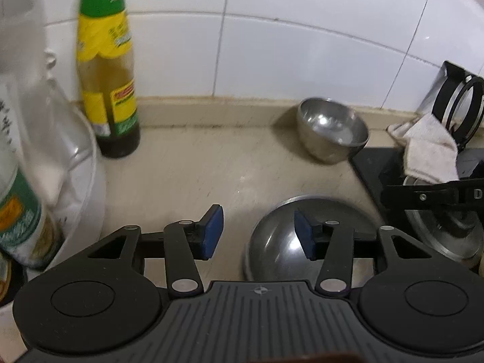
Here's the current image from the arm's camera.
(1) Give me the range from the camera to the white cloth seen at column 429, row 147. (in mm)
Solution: Roughly 410 mm from the viewpoint.
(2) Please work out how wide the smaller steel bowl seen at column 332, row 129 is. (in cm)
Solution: Looks like 11.0 cm.
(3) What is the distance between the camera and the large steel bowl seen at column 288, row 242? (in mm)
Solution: That's 241 mm.
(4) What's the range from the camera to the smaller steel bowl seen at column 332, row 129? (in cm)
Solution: Maybe 37.7 cm.
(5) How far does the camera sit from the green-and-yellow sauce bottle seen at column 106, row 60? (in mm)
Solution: Looks like 201 mm.
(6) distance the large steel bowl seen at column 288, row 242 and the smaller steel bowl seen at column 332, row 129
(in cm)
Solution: It comes to 20.3 cm.
